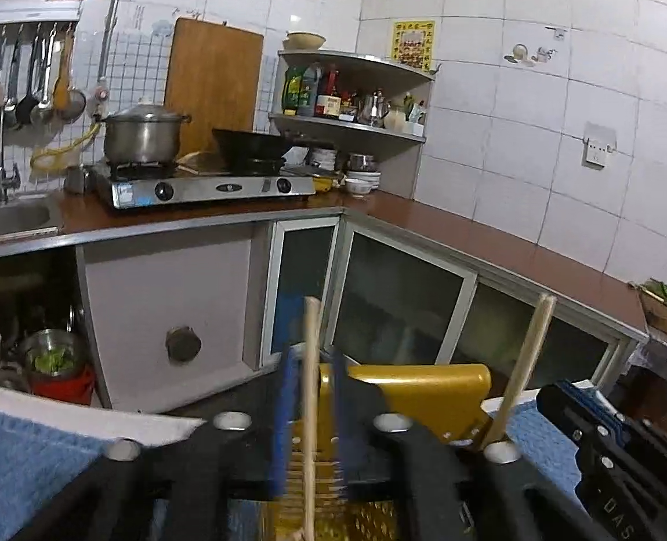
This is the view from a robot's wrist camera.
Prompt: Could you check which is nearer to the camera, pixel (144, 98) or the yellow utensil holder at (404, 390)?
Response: yellow utensil holder at (404, 390)

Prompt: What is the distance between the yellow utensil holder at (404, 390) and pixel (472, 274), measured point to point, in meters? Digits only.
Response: 0.905

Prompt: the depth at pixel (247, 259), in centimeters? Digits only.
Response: 117.1

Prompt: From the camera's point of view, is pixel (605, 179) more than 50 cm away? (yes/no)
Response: yes

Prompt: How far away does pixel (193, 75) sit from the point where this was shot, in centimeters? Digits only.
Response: 121.6

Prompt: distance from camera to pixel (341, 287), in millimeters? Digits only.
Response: 1391

